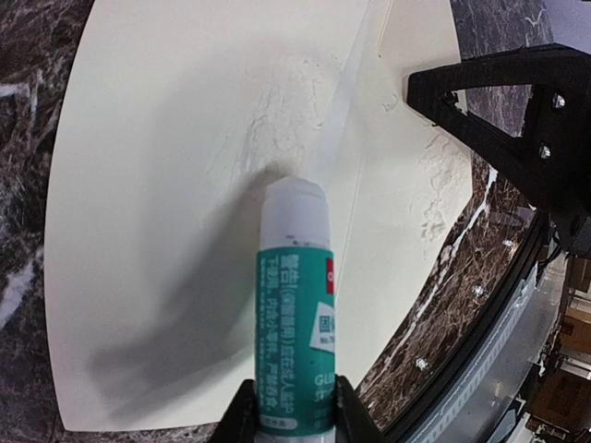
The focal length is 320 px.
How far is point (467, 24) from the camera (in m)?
0.165
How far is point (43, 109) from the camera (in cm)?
6.5
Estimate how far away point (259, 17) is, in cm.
9.2
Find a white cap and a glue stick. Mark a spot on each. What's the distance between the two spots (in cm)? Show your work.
White cap: pixel (294, 217), depth ≈ 8.8 cm
Glue stick: pixel (294, 258), depth ≈ 8.4 cm
Gap across the image ≈ 1.1 cm
Depth gap = 8.8 - 8.4 = 0.4 cm
Total distance = √(gap across the image² + depth gap²) = √(1.1² + 0.4²) = 1.2 cm
